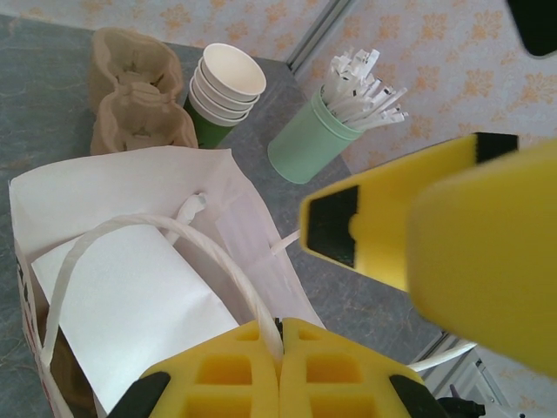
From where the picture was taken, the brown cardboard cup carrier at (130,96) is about 39.0 centimeters away.
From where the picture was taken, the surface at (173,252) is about 21.7 centimeters away.
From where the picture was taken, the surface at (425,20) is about 66.0 centimeters away.
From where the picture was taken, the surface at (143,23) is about 61.1 centimeters away.
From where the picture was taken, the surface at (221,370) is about 7.1 centimeters away.
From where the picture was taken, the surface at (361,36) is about 76.2 centimeters away.
